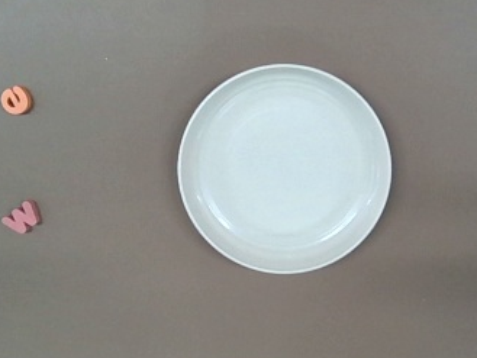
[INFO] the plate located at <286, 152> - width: 0.20 m.
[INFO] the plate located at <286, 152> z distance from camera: 0.54 m.
